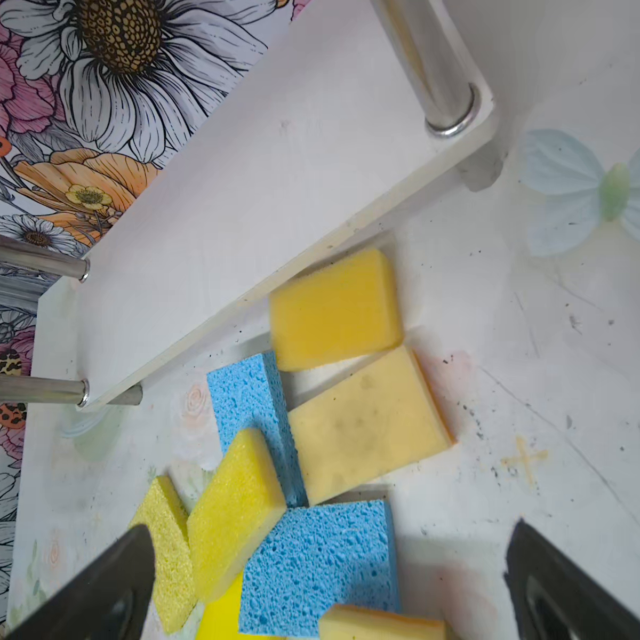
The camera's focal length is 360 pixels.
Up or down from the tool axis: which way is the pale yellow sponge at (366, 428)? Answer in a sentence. To aim directly at the pale yellow sponge at (366, 428), the end effector must shift, in its own frame, down.
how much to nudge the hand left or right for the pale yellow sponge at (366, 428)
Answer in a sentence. I'd say 2.4 cm to the right.
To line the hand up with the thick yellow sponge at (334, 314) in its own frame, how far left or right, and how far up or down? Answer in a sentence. In the gripper frame, pointing the fingers straight at the thick yellow sponge at (334, 314) calls for a shift of 0.1 cm to the right and 2.6 cm down.
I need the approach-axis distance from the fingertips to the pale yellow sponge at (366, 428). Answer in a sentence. The pale yellow sponge at (366, 428) is 14.0 cm ahead.
